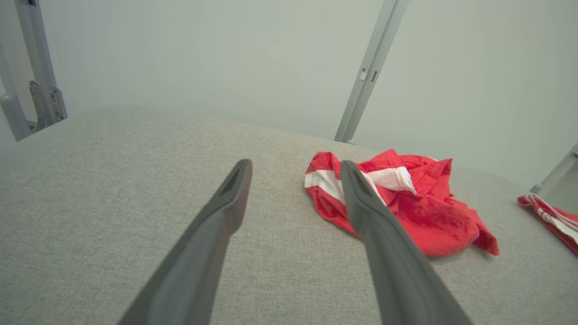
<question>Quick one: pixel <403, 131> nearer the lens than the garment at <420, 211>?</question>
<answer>Nope.</answer>
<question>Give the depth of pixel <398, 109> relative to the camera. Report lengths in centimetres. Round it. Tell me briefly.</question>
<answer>The z-distance from the camera to pixel <398, 109> is 79 centimetres.</answer>
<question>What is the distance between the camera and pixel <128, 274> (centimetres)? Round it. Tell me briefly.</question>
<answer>Pixel <128, 274> sits 17 centimetres from the camera.</answer>
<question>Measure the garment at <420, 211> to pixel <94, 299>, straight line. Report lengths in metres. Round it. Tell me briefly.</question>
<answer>As the crow flies, the garment at <420, 211> to pixel <94, 299> is 0.32 metres.</answer>
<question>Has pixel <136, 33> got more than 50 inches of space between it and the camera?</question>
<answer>Nope.</answer>
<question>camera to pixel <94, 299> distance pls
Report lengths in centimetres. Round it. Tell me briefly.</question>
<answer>In this image, the depth of pixel <94, 299> is roughly 16 centimetres.</answer>
